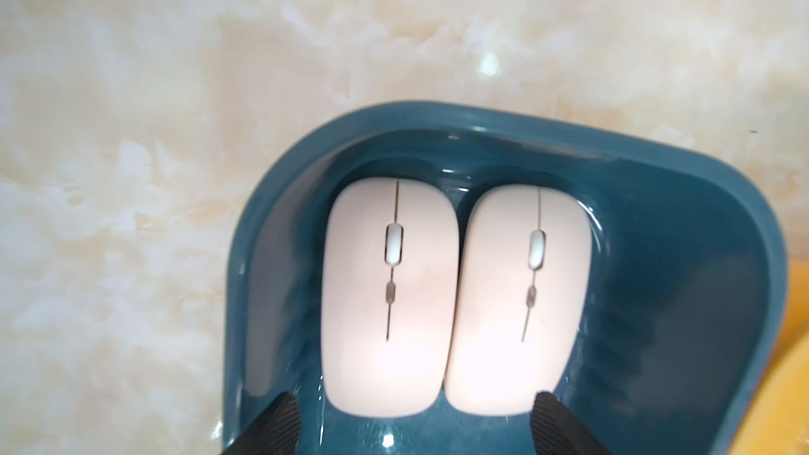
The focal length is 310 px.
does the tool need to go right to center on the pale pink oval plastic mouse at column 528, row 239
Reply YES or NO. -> YES
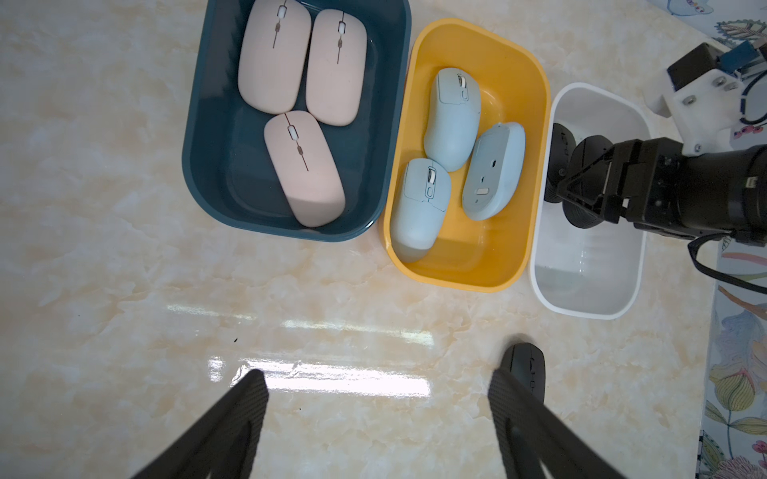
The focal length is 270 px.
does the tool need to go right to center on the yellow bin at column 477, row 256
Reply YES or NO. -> YES
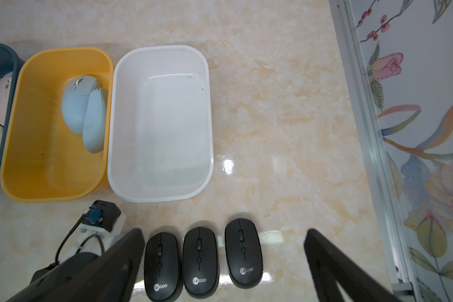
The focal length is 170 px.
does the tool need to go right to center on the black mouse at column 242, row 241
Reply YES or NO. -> YES
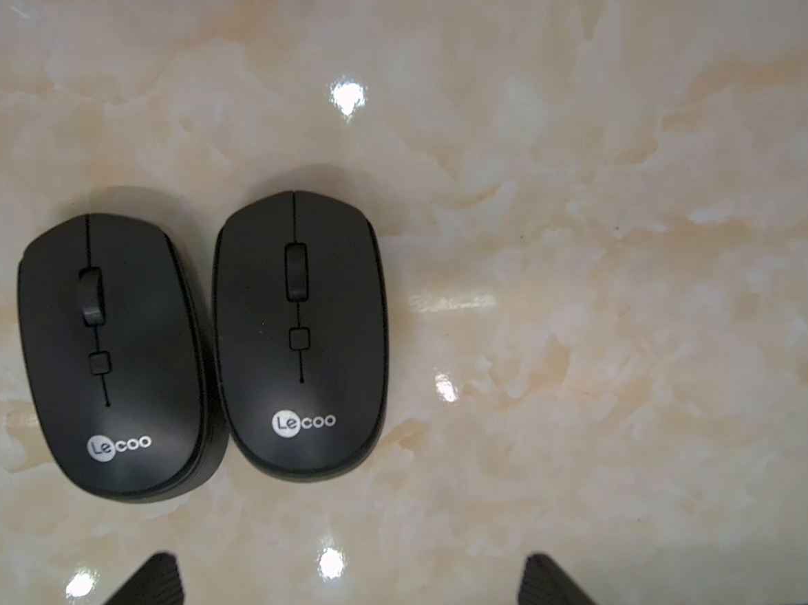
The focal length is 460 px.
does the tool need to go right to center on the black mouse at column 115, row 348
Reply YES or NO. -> NO
